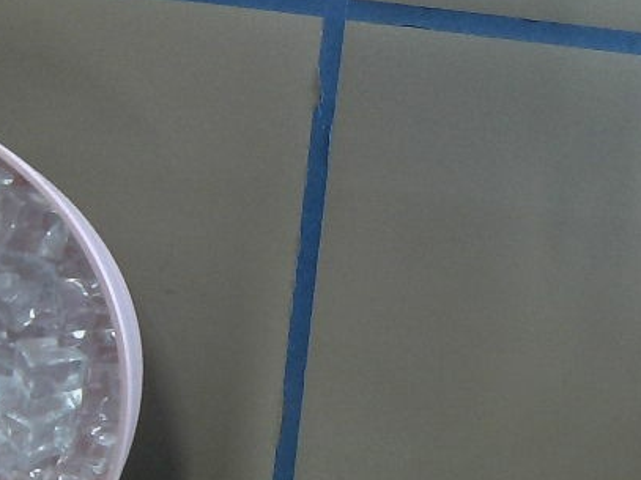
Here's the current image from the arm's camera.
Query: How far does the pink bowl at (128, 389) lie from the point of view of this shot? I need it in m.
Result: Roughly 0.259m from the viewpoint.
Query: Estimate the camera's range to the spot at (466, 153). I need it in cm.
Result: Its depth is about 33.9cm.
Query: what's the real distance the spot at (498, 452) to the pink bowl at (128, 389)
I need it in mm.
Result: Roughly 178mm.
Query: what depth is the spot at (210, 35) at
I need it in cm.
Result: I'd say 34.9cm.
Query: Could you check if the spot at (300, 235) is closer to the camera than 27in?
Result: yes
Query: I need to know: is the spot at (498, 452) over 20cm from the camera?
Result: yes
